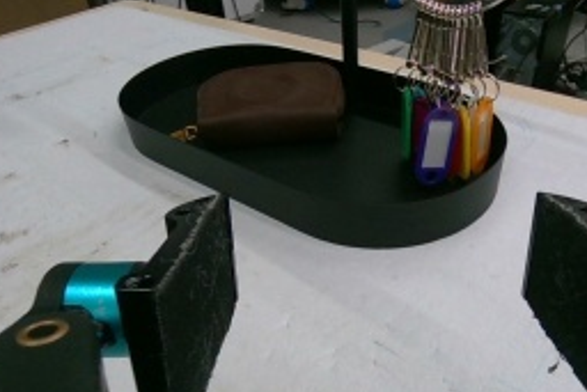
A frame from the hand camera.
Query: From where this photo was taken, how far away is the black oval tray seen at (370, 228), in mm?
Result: 262
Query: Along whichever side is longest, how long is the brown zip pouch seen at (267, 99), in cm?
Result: 10
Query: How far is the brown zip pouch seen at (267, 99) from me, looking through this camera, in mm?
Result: 352
